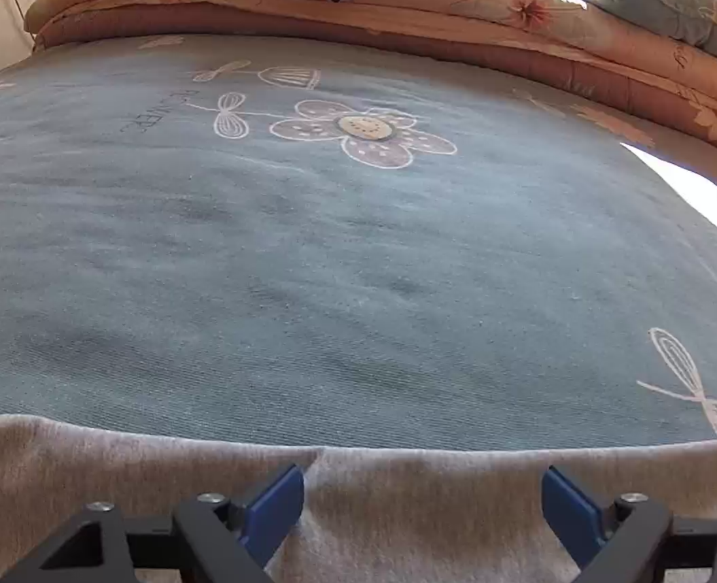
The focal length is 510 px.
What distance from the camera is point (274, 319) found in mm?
248

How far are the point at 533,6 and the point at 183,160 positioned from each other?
750mm

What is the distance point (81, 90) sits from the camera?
0.548 metres

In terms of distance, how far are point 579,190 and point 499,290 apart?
22.5 centimetres

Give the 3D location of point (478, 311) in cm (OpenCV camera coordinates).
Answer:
(6.5, 1.1, 27.0)

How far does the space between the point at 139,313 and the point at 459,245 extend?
19.8 centimetres

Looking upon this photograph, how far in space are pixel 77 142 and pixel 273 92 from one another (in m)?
0.234

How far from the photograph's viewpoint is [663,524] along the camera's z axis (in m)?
0.074

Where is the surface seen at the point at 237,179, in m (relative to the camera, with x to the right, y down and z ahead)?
(-0.090, -0.084, 0.362)

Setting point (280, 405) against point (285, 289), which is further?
point (285, 289)

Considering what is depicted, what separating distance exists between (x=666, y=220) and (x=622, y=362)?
27.1 cm

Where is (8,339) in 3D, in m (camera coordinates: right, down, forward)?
(-0.183, 0.018, 0.216)

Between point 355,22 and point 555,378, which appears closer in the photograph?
point 555,378

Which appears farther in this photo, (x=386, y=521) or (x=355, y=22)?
(x=355, y=22)

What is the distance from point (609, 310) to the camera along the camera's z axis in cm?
29.0

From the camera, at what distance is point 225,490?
15.8 centimetres

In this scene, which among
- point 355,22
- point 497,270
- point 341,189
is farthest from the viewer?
point 355,22

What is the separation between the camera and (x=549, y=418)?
0.700ft

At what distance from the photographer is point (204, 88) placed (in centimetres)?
54.9

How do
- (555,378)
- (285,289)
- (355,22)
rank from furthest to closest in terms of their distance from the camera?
(355,22)
(285,289)
(555,378)

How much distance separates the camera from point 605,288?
1.020ft

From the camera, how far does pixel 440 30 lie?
0.838 m

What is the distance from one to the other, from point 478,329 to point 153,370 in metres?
0.162
